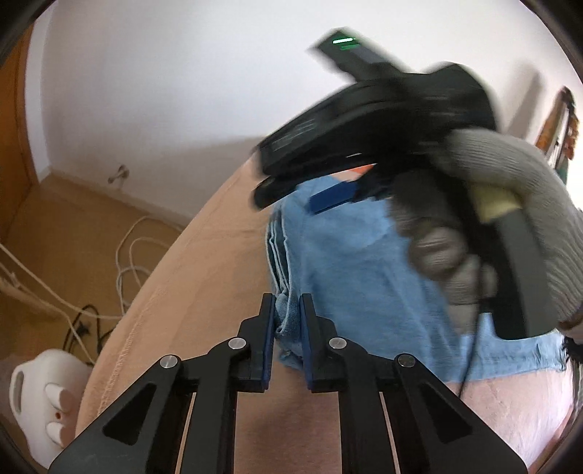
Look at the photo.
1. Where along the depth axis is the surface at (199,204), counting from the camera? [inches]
Looks like 22.7 in.
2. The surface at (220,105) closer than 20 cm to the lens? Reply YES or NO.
NO.
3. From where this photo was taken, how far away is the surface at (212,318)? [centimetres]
I'd say 13.6 cm.
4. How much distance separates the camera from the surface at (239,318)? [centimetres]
Somewhere near 14.0 cm.
